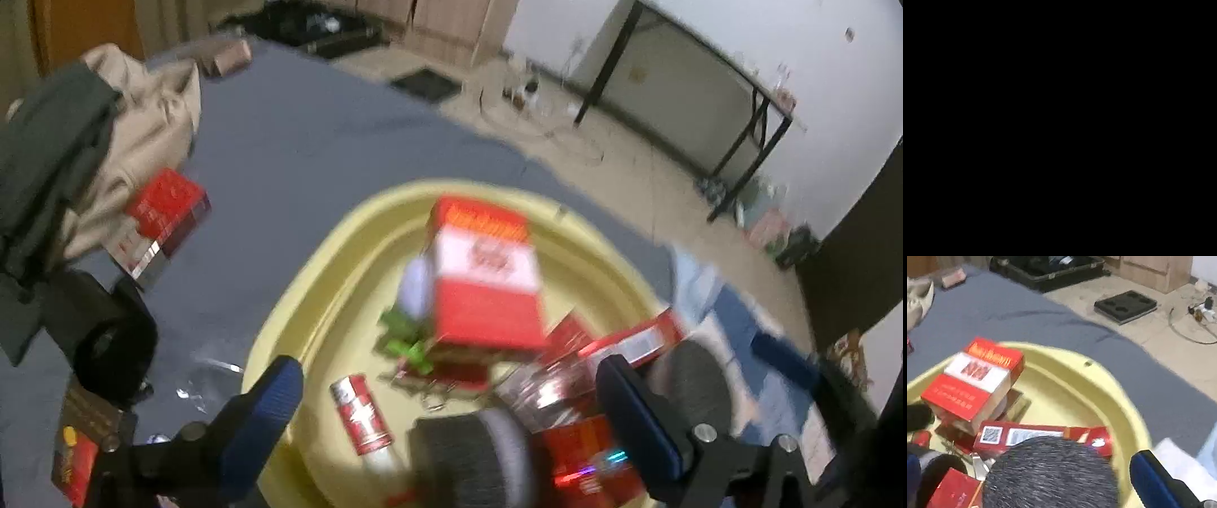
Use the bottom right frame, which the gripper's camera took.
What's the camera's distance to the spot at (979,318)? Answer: 14.8 inches
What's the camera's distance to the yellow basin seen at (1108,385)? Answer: 8.7 inches
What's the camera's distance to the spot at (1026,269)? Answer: 60.8 inches
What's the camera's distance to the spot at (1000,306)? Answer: 15.8 inches
